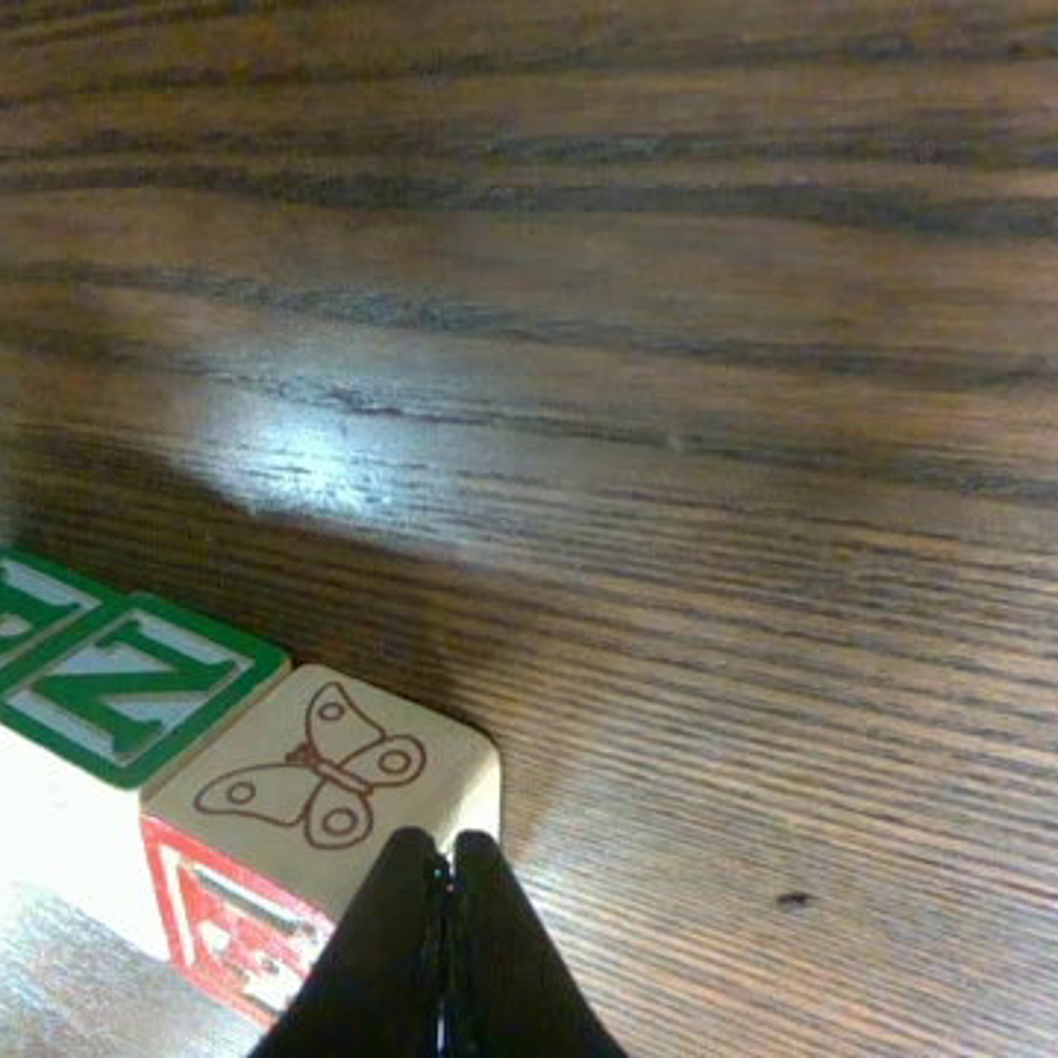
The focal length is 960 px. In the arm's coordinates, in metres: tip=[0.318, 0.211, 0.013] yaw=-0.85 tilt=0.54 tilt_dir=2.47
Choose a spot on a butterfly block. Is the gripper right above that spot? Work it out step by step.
Butterfly block: at (342, 765)
Where the gripper would land: (532, 742)
Error right in the picture ≈ -0.018 m
Error up in the picture ≈ -0.001 m
Picture right, in the arm's axes = (cos(yaw), sin(yaw)) = (cos(-0.85), sin(-0.85)) = (0.660, -0.751)
Picture up, in the arm's axes = (-sin(yaw), cos(yaw)) = (0.751, 0.660)
Move = error right × picture right + error up × picture up = -0.018 × (0.660, -0.751) + (-0.001) × (0.751, 0.660) = (-0.013, 0.013) m
Target = tip + move = (0.318, 0.211) + (-0.013, 0.013) = (0.305, 0.224) m
Distance to move = √((-0.013)² + 0.013²) = 0.018 m
Lined up (within 0.02 m)? 0.018 < 0.02, so yes
